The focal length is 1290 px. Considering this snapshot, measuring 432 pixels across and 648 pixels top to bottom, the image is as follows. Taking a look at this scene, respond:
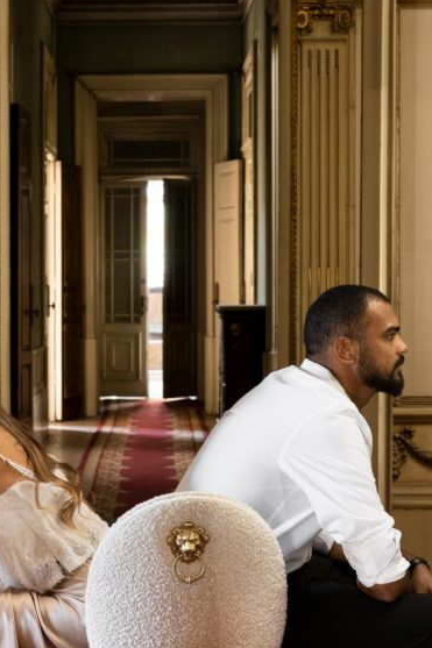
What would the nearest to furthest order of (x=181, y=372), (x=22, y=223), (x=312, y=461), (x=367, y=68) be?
(x=312, y=461), (x=367, y=68), (x=22, y=223), (x=181, y=372)

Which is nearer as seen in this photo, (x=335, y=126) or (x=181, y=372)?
(x=335, y=126)

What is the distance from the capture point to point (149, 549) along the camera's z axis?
2469mm

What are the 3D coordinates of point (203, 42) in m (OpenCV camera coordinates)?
(-0.13, -2.72, 12.52)

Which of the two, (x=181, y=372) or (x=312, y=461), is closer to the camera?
(x=312, y=461)

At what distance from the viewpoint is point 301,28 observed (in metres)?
5.30

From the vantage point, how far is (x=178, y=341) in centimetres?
1482

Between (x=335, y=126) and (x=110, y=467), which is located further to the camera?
(x=110, y=467)

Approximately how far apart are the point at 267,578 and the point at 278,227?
9.54 feet

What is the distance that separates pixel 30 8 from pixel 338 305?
7665mm

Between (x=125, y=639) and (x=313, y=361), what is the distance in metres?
0.79

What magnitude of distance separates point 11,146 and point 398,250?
3.04 meters

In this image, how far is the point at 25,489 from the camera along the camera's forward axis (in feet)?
9.21

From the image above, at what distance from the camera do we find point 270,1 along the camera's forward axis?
8.74m

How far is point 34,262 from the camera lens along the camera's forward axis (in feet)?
32.0

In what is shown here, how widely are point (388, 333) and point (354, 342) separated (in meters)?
0.08

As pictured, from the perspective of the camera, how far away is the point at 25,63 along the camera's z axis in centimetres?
957

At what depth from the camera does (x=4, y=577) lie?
9.31ft

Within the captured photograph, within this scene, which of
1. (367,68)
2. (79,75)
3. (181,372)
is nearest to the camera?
(367,68)

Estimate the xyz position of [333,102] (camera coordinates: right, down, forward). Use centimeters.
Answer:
(48, -90, 528)

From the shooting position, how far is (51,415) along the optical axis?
12.2 metres

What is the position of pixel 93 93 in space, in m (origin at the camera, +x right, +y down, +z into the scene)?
(-1.20, -2.27, 12.71)

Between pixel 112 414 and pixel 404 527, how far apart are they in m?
7.80
